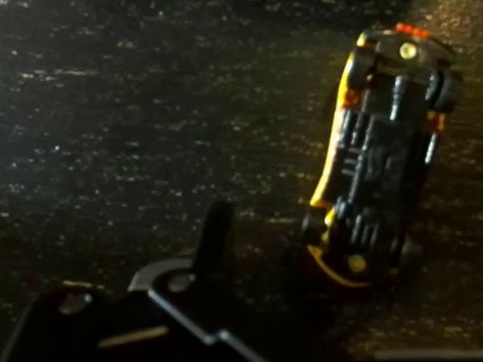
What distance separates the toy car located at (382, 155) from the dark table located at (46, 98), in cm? 9.9cm or so.
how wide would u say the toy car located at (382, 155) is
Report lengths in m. Somewhere near 0.028m.
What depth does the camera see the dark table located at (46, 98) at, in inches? Somewhere near 7.0in.
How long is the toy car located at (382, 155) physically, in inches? Around 2.9in long.
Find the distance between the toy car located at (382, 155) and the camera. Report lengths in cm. Close to 16.1cm.
